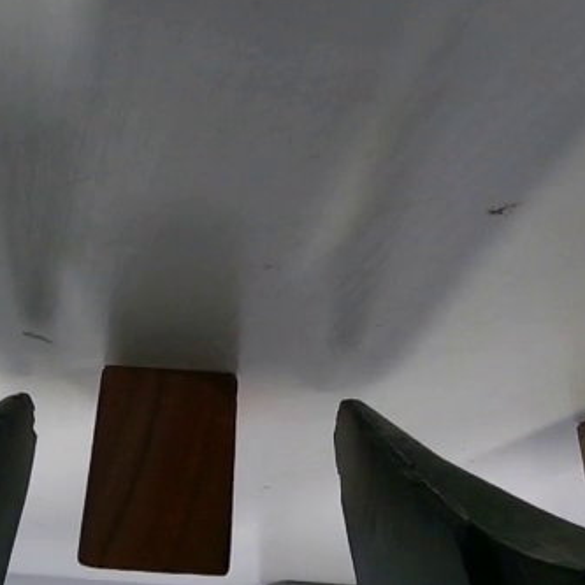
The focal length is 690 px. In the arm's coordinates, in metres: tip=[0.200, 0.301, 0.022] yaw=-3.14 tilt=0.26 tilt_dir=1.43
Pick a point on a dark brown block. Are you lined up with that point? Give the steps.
Dark brown block: at (164, 445)
Spot straight below the gripper: (182, 409)
Error right in the picture ≈ -0.003 m
Error up in the picture ≈ 0.002 m
Picture right, in the arm's axes = (cos(yaw), sin(yaw)) = (cos(-3.14), sin(-3.14)) = (-1.000, -0.002)
Picture up, in the arm's axes = (-sin(yaw), cos(yaw)) = (0.002, -1.000)
Move = error right * picture right + error up * picture up = -0.003 * (-1.000, -0.002) + 0.002 * (0.002, -1.000) = (0.003, -0.002) m
New position = tip + move = (0.200, 0.301) + (0.003, -0.002) = (0.203, 0.299) m
Distance to move = sqrt(0.003^2 + (-0.002)^2) = 0.004 m
Lined up (within 0.02 m)? 0.004 < 0.02, so yes
